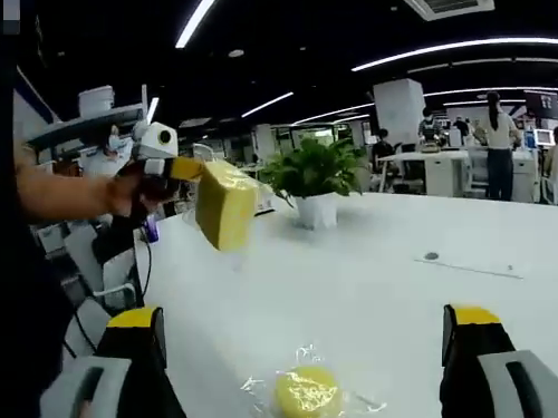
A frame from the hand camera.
### Quick one: depth of point (302, 302)?
A) 45.3 cm
B) 172.2 cm
C) 88.4 cm
D) 23.3 cm
A

### closer to camera: point (385, 171) or point (423, 214)?
A) point (423, 214)
B) point (385, 171)
A

### Compute the depth of point (275, 359) in camera coordinates.
A) 31.6 cm
B) 68.0 cm
C) 46.4 cm
A

### Compute the depth of point (179, 327) in camera coordinates.
A) 100.1 cm
B) 65.1 cm
C) 153.9 cm
D) 42.4 cm
D

### Going by depth from the camera, is point (440, 129) the nearer one relative to point (159, 373)?
A) Yes
B) No
B

